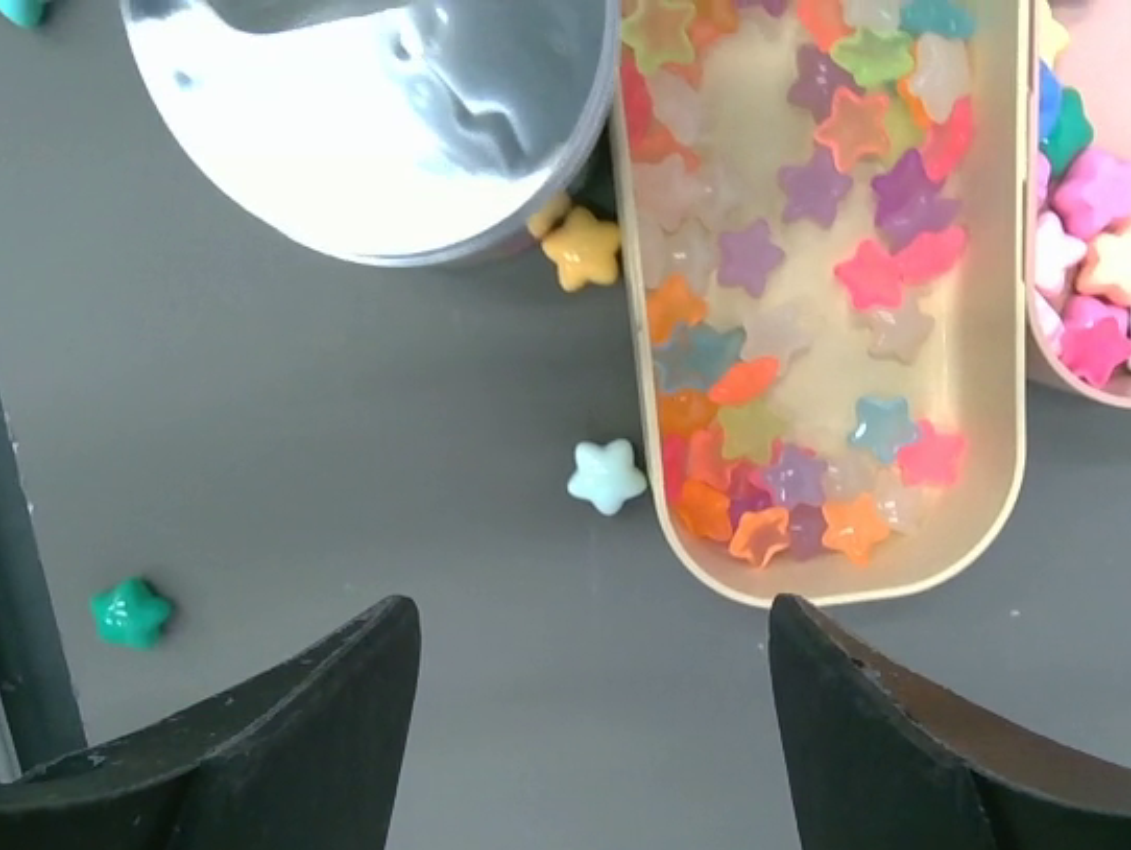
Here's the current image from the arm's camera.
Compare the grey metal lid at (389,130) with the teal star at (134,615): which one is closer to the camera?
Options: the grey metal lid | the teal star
the grey metal lid

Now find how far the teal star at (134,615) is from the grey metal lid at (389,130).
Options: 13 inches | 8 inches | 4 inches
8 inches

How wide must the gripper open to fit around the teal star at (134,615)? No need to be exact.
1 inch.

